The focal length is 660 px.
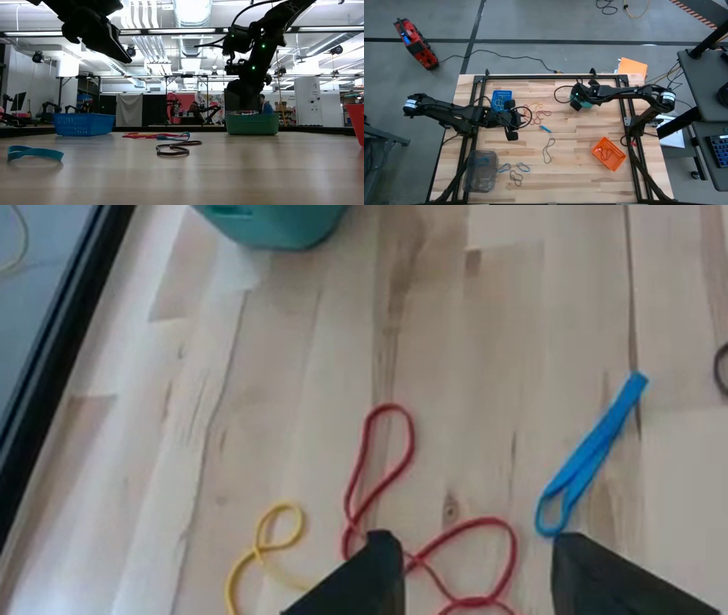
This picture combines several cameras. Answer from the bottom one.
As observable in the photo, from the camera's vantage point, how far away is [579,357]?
0.306m

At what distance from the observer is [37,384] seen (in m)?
0.443

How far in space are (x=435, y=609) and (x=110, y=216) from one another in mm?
394

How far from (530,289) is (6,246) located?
2586mm

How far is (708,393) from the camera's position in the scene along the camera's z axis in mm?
271

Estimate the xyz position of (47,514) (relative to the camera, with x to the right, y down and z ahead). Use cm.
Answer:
(-18.6, 6.3, 40.0)

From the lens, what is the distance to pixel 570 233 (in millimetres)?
344

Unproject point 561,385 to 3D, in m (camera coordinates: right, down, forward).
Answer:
(0.093, -0.011, 0.302)

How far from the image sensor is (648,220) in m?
0.328

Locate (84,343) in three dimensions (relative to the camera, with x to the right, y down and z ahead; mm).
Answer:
(-190, -45, 467)

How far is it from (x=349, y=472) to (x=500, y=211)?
0.565 feet

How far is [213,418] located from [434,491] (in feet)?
0.480

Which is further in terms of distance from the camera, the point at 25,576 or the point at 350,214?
the point at 350,214

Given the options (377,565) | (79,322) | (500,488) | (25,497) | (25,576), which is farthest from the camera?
(79,322)

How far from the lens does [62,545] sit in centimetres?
38.3

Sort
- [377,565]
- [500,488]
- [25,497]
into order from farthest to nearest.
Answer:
[25,497] > [500,488] > [377,565]

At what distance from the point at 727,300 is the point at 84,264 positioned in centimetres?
41.6

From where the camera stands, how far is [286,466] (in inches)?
13.58

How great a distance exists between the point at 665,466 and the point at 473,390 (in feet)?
0.321

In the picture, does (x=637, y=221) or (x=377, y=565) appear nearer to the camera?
(x=377, y=565)

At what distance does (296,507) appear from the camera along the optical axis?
1.076 feet

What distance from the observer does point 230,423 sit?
0.376 metres
